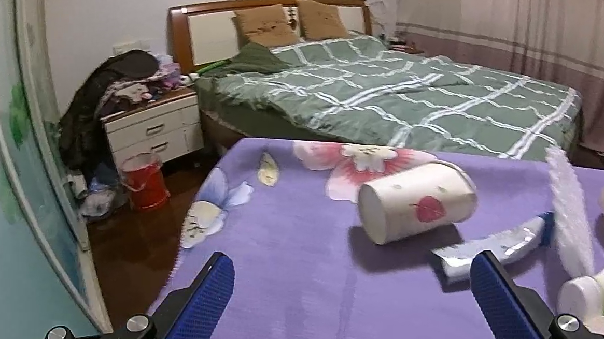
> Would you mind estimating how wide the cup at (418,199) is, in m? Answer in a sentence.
From the image, the width of the cup at (418,199) is estimated at 0.053 meters.
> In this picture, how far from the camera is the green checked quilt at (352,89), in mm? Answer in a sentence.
Looking through the camera, the green checked quilt at (352,89) is about 1326 millimeters away.
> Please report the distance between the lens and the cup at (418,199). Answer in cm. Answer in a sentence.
The range from the camera to the cup at (418,199) is 24.6 centimeters.
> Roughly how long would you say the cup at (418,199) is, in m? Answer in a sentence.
Based on the photo, the length of the cup at (418,199) is estimated at 0.102 meters.
